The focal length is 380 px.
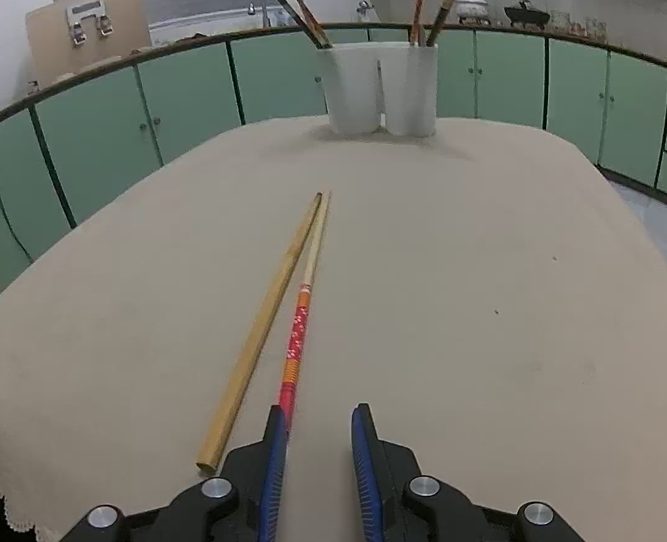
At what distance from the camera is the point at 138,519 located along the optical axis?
0.063 meters

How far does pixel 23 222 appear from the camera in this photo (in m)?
1.068

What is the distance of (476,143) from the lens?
1.409ft

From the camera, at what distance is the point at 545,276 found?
0.658 feet

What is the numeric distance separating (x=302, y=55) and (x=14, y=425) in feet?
6.397

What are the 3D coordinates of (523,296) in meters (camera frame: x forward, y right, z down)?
(0.188, 0.104, 0.011)

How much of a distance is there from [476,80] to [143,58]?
186.7 cm

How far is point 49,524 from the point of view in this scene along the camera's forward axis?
0.315ft

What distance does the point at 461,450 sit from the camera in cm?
12.1

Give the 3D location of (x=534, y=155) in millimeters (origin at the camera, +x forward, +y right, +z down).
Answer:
(393, 238, -143)

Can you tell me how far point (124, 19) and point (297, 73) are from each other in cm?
89.4

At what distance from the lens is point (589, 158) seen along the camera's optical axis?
1.750 m

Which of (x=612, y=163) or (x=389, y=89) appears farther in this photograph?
(x=612, y=163)

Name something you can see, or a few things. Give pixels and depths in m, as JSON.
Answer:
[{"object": "cream cloth", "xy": [503, 269], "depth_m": 0.210}, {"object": "red patterned handle", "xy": [300, 324], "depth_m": 0.182}, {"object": "white two-compartment holder", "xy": [380, 90], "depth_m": 0.444}]

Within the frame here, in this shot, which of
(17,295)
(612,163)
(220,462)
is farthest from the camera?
(612,163)

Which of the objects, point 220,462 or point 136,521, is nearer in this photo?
point 136,521

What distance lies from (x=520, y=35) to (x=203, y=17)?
1.799 meters

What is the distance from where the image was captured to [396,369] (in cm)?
15.7
